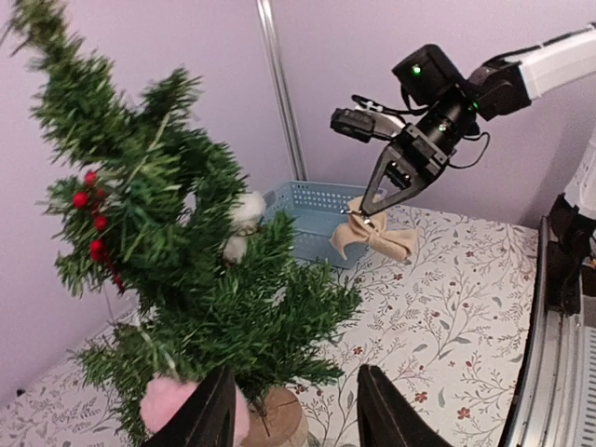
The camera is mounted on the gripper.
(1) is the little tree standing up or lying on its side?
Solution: standing up
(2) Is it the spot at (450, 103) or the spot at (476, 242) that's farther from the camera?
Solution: The spot at (476, 242) is the more distant one.
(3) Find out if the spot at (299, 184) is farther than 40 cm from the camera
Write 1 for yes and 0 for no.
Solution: 1
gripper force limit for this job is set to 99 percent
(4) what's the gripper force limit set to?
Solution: 99 percent
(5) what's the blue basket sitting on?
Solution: the floral tablecloth
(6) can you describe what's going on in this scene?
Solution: a small artificial christmas tree with red berries and pompoms stands on a table covered with a floral cloth. behind it, a black robot gripper on a white arm is holding a beige fabric bow near a light blue basket. the dark fingers of another gripper poke in at the bottom of the view.
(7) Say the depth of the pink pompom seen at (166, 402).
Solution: Close to 13.8 cm.
